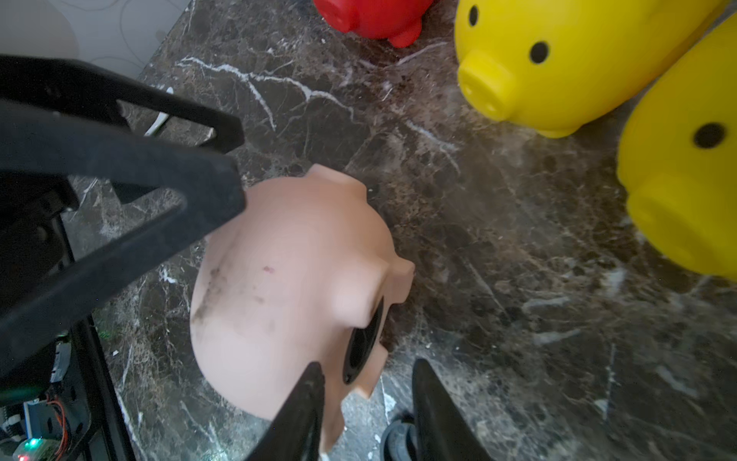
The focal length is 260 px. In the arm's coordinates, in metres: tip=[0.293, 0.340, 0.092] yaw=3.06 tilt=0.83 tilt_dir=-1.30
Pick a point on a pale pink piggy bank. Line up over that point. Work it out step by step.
Pale pink piggy bank: pixel (303, 277)
Going straight down, the gripper lands at: (411, 351)
Error right in the image: about -0.021 m
Error up in the image: about 0.032 m
Image right, in the arm's axes = (cos(yaw), sin(yaw)) = (cos(3.06), sin(3.06)) = (-0.997, 0.082)
Image up, in the arm's axes = (-sin(yaw), cos(yaw)) = (-0.082, -0.997)
Move = error right * image right + error up * image up = -0.021 * (-0.997, 0.082) + 0.032 * (-0.082, -0.997) = (0.018, -0.034) m
Goal = tip + move = (0.293, 0.340) + (0.018, -0.034) = (0.311, 0.306) m
Length of the move = sqrt(0.018^2 + (-0.034)^2) = 0.038 m
Lined up to begin with (within 0.02 m)? 0.038 >= 0.02, so no
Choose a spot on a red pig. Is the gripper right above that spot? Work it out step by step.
Red pig: pixel (377, 20)
Going straight down, the gripper lands at: (411, 351)
Error right in the image: about -0.005 m
Error up in the image: about 0.211 m
Image right, in the arm's axes = (cos(yaw), sin(yaw)) = (cos(3.06), sin(3.06)) = (-0.997, 0.082)
Image up, in the arm's axes = (-sin(yaw), cos(yaw)) = (-0.082, -0.997)
Move = error right * image right + error up * image up = -0.005 * (-0.997, 0.082) + 0.211 * (-0.082, -0.997) = (-0.012, -0.211) m
Goal = tip + move = (0.293, 0.340) + (-0.012, -0.211) = (0.281, 0.129) m
Length of the move = sqrt((-0.012)^2 + (-0.211)^2) = 0.211 m
Lined up (within 0.02 m)? 0.211 >= 0.02, so no
